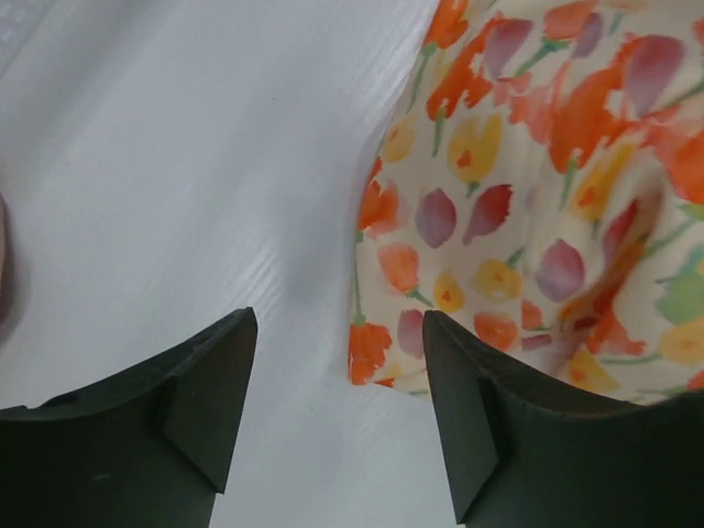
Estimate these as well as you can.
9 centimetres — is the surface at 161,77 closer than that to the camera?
No.
